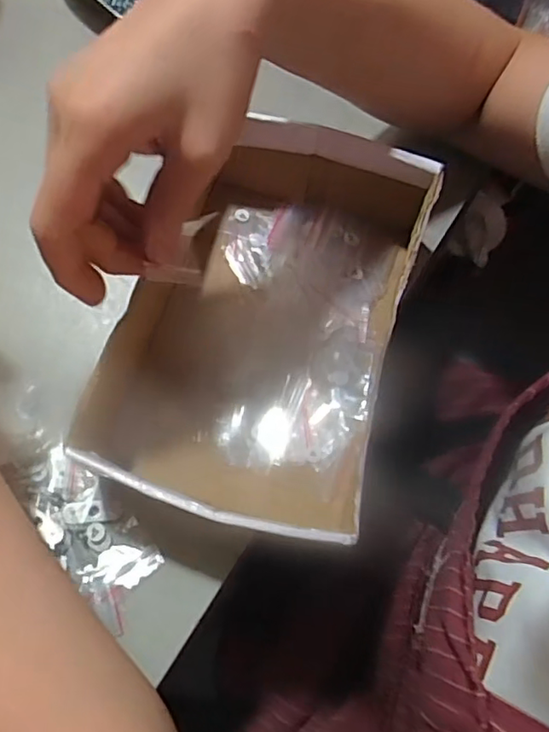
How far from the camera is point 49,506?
1.080ft

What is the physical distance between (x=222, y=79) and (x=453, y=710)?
0.951 ft

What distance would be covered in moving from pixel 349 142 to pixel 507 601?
0.27 m

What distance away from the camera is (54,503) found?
331 millimetres

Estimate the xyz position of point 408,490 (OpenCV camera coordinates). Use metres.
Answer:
(0.116, 0.108, 0.503)

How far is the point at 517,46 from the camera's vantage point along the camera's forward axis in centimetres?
35.8

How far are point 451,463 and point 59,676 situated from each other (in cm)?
34.7

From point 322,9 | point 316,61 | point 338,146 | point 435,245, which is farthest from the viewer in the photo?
point 435,245

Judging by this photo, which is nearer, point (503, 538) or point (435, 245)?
point (503, 538)

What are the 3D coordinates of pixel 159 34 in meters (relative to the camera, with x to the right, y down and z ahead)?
(-0.043, -0.124, 0.217)

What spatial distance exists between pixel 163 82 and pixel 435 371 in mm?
402

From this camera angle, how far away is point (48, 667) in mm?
251

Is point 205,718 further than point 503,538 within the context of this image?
Yes

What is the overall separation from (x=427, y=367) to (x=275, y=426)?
0.25 meters

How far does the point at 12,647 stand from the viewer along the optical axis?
9.68 inches

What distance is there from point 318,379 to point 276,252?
0.09m

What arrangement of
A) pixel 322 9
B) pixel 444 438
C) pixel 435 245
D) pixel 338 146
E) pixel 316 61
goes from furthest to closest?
pixel 444 438 > pixel 435 245 > pixel 338 146 > pixel 316 61 > pixel 322 9

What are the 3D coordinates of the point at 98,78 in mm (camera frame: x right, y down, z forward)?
(-64, -105, 212)

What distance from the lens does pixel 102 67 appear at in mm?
213

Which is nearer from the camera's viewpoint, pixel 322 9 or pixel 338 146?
pixel 322 9

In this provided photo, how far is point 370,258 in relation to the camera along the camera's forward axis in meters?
0.40

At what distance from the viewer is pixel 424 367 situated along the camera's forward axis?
55.4 cm

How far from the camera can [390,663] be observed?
1.451ft
